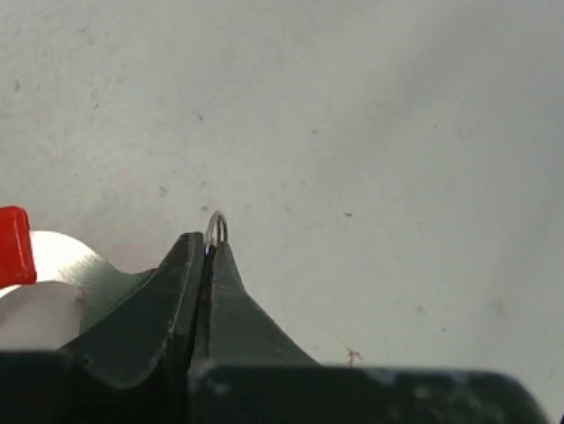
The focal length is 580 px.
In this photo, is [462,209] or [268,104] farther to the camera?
[462,209]

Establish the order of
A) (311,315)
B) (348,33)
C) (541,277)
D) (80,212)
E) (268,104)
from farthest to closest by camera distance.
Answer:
(541,277) → (348,33) → (268,104) → (311,315) → (80,212)

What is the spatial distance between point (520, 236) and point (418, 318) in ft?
0.319

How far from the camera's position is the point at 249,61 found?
0.857 feet

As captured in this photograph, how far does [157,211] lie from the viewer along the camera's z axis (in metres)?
0.213

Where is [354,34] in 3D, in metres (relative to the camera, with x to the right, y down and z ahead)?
(0.038, -0.093, 0.307)

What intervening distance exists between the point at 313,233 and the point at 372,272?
0.034 meters

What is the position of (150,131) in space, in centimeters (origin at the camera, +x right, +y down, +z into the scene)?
(-5.1, -3.1, 22.2)

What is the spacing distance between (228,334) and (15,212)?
0.121 meters

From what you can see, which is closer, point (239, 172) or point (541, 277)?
point (239, 172)

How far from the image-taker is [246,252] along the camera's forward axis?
9.03 inches

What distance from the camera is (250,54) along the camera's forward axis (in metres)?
0.262

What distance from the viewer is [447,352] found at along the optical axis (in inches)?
10.74

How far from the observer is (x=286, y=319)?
0.755 feet

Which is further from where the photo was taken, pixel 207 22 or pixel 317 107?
pixel 317 107

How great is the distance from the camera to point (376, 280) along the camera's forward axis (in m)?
0.263

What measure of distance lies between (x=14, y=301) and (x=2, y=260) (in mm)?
14

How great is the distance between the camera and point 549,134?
0.381 meters

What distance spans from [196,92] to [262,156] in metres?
0.039

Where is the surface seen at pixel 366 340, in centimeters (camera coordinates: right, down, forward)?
(3.5, 5.3, 24.9)

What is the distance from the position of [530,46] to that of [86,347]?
0.400 metres

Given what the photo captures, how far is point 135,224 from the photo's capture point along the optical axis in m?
0.207

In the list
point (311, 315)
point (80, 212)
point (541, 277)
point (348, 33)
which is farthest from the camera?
point (541, 277)
